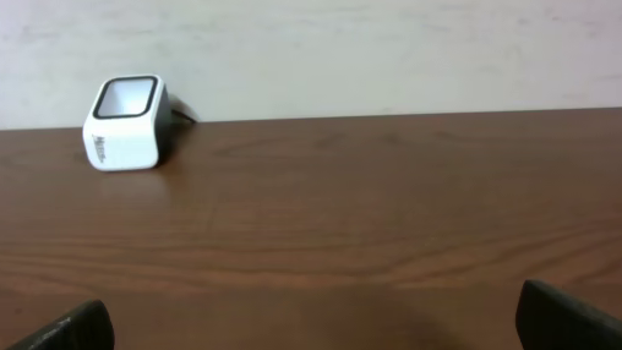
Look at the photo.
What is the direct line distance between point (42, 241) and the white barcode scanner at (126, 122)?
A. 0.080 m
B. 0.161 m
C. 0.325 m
B
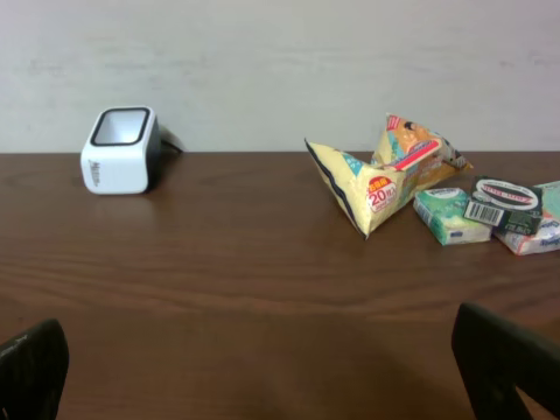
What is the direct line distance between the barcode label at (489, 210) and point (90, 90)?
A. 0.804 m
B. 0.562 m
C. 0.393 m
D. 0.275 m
B
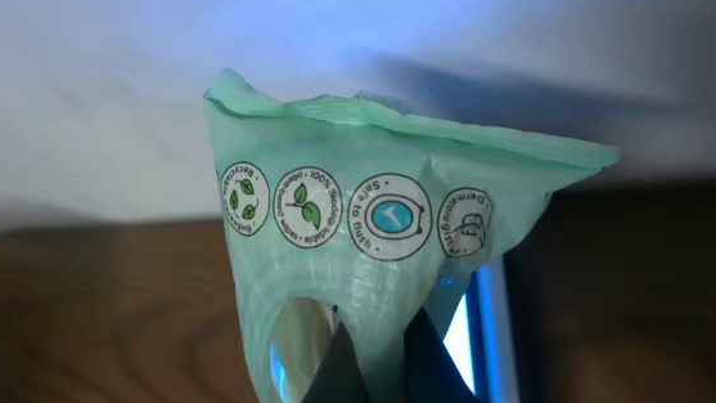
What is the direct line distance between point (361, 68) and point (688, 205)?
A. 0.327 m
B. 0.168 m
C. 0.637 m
B
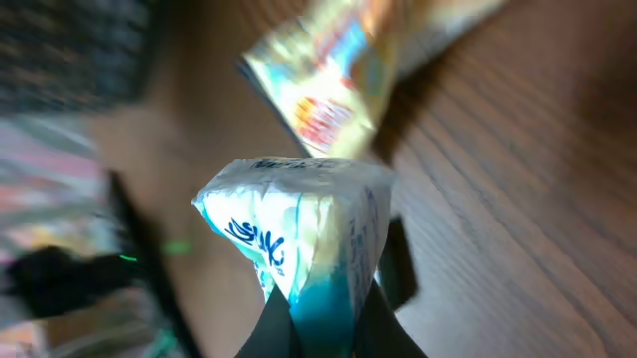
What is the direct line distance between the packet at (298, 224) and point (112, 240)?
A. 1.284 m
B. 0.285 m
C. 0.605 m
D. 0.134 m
C
